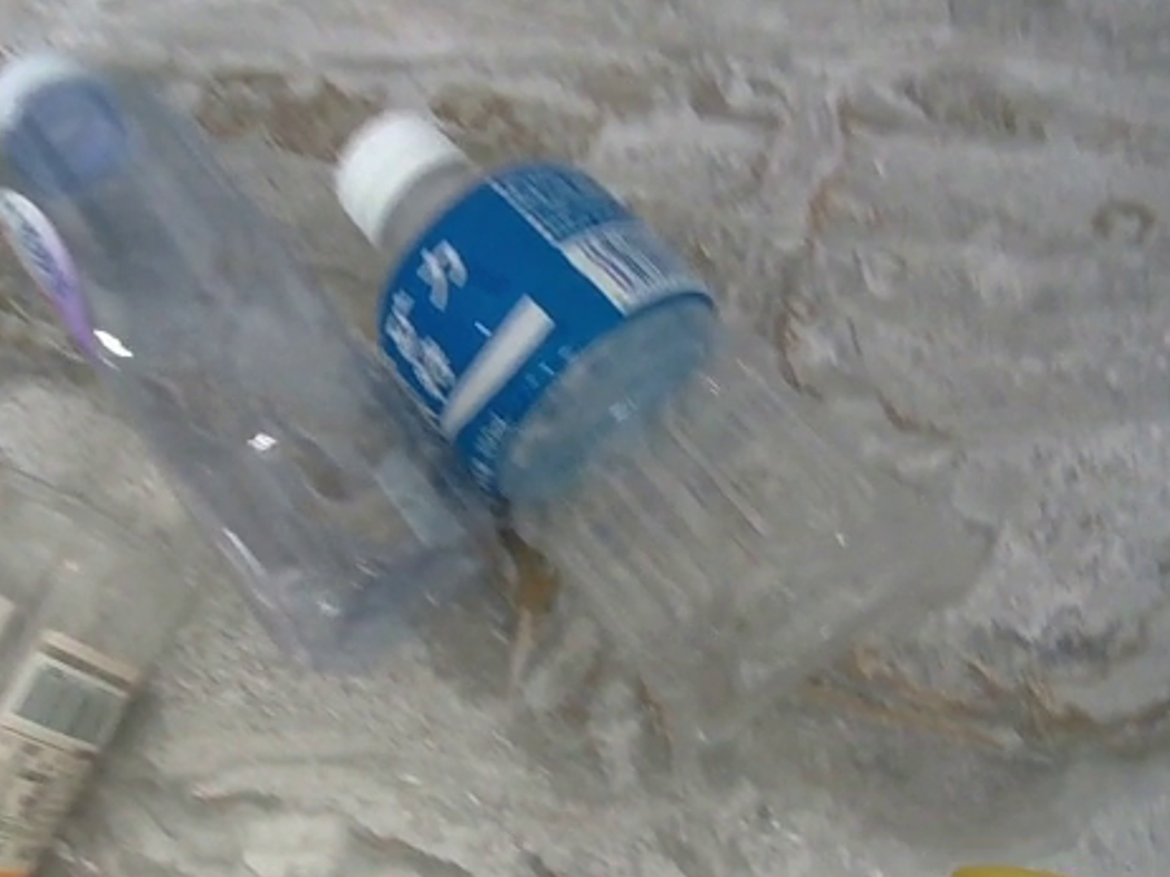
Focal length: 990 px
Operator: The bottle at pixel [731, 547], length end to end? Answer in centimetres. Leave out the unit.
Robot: 16.1
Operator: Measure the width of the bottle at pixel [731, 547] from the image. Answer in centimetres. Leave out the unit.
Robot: 6.2
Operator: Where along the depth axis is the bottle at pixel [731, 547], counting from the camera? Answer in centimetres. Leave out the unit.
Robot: 23.7
